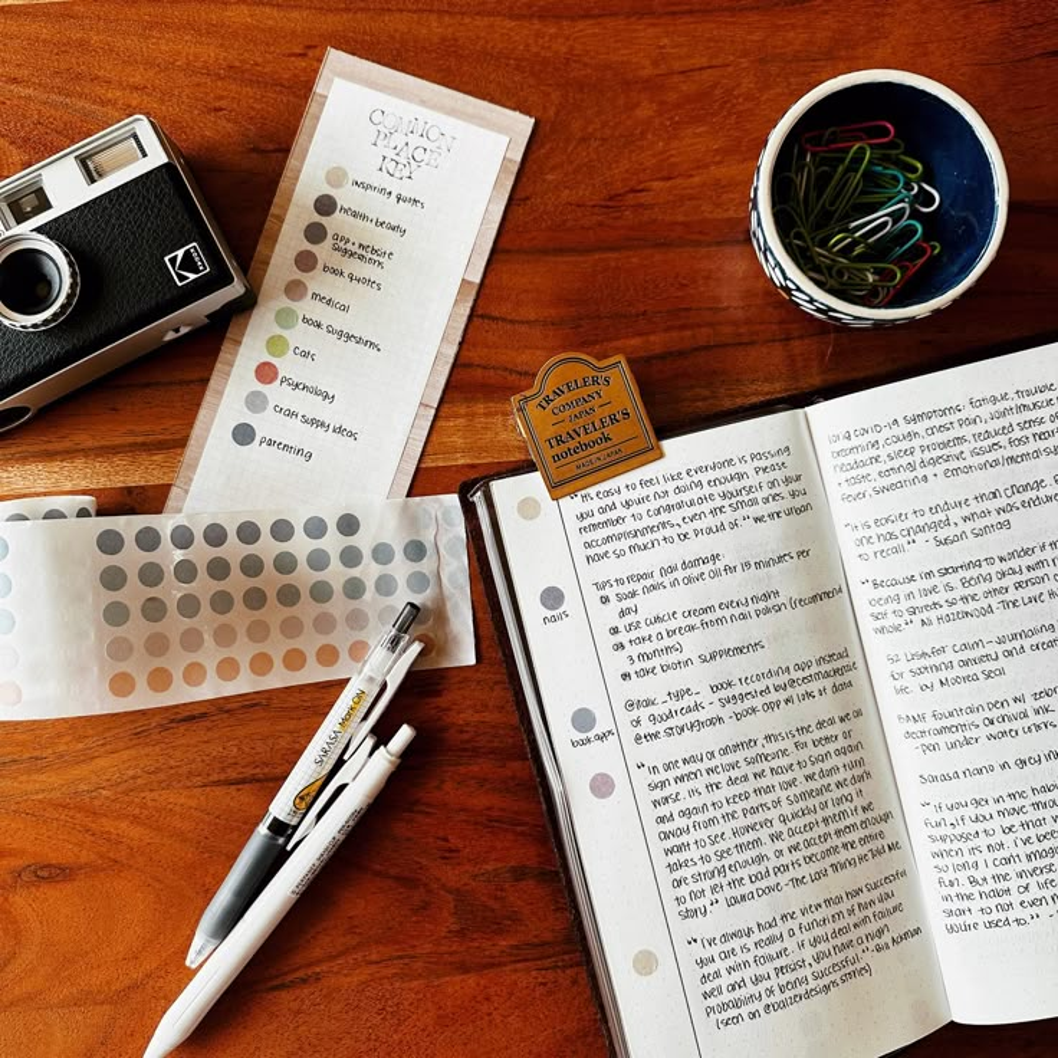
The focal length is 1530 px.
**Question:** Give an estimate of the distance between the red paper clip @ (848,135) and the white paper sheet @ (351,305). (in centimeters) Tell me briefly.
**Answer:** They're about 17.4 cm apart.

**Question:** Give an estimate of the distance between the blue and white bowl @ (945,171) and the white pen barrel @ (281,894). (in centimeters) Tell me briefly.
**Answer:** They're about 31.8 cm apart.

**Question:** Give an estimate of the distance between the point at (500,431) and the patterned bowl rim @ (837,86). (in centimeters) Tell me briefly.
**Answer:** They're about 15.5 cm apart.

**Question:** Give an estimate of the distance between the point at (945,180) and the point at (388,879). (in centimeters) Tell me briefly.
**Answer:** They're about 29.3 cm apart.

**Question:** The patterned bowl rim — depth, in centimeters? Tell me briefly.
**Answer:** Its depth is about 46.8 cm.

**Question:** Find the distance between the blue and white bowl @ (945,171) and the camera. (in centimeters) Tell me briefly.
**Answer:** Its depth is about 49.1 cm.

